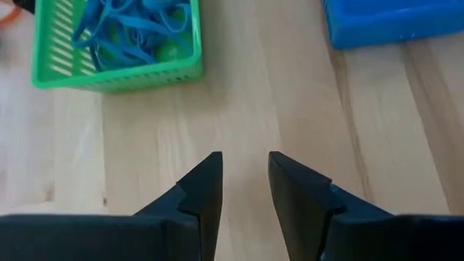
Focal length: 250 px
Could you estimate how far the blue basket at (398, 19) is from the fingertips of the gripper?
Around 4.5 inches to the blue basket at (398, 19).
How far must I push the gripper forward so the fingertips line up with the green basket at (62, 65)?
3.4 inches.
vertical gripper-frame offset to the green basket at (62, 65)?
About 1.3 inches up.
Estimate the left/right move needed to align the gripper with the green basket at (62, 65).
Around 4.9 inches to the left.
